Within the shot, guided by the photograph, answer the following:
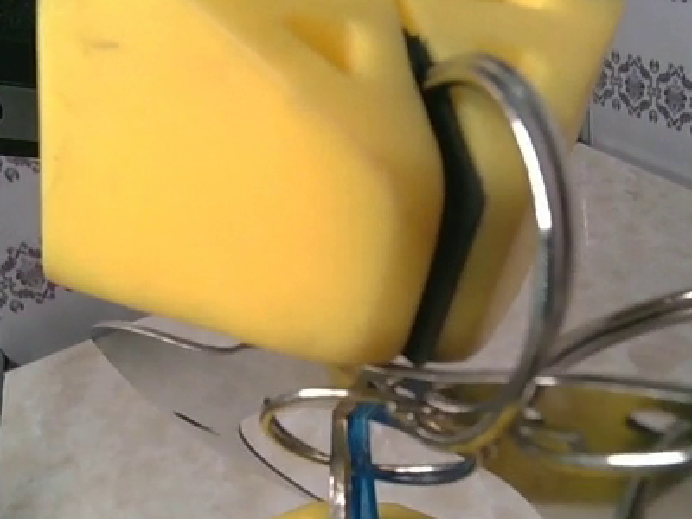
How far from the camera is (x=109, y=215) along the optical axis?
0.054 metres

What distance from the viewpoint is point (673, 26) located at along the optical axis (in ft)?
2.238

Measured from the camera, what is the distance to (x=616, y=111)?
80.5 cm

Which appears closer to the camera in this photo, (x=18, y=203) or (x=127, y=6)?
(x=127, y=6)

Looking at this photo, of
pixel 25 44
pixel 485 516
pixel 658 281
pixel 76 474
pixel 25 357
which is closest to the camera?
pixel 25 44

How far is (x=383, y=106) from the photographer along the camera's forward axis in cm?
4.2

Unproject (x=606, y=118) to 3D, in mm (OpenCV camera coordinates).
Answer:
(316, -171, 828)

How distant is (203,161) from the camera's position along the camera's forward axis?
47 mm

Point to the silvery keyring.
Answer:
(547,208)

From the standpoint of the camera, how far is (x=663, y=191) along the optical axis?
2.290ft

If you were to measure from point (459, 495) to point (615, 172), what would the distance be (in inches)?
18.24

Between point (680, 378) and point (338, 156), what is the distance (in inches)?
20.03

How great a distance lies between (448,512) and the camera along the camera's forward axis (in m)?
0.430

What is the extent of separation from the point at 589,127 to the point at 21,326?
0.711 m

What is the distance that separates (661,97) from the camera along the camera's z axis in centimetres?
73.0

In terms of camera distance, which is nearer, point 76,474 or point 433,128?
point 433,128

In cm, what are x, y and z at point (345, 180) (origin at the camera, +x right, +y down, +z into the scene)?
(0.0, -0.5, 4.1)
